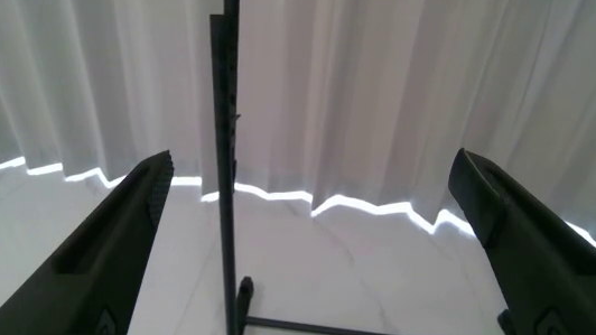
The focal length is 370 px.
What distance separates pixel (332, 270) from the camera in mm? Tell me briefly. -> 1119 mm, roughly.
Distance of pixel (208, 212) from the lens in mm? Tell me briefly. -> Depth: 1283 mm.
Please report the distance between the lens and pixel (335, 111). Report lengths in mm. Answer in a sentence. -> That's 1190 mm.
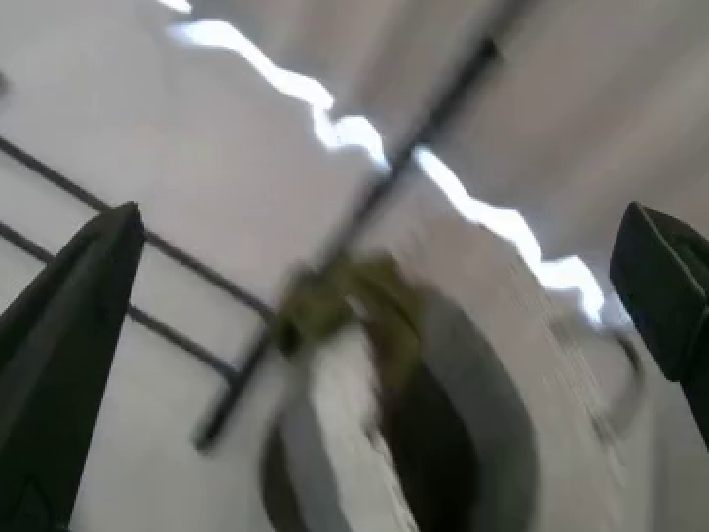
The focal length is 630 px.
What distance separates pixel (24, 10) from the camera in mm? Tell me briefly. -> 1296 mm, roughly.
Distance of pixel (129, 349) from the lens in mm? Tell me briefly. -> Depth: 1048 mm.
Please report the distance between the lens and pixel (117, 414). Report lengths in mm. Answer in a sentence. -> That's 994 mm.
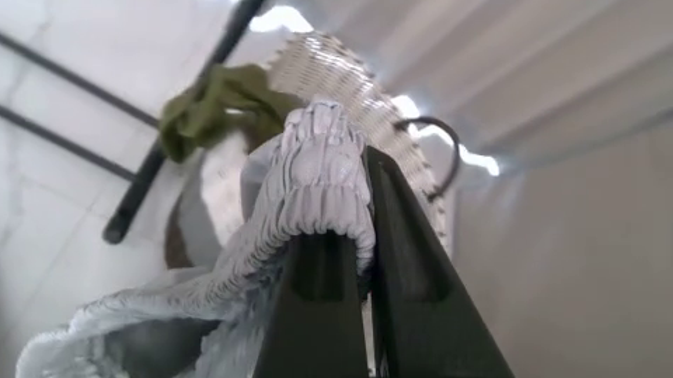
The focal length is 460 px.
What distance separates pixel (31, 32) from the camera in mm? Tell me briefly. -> 915 mm, roughly.
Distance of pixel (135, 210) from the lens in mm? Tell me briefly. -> Depth: 880 mm.
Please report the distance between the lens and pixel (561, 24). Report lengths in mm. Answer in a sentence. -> That's 1153 mm.
